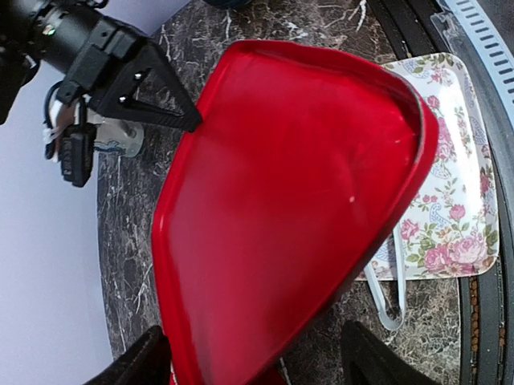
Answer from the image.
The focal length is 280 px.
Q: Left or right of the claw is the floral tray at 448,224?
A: right
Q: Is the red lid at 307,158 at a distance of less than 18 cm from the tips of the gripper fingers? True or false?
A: True
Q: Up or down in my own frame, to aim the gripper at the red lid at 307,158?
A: up
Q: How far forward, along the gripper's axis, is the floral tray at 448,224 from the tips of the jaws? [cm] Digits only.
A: 11.4
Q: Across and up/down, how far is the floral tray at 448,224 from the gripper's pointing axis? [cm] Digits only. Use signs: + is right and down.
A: 17.7, 2.2
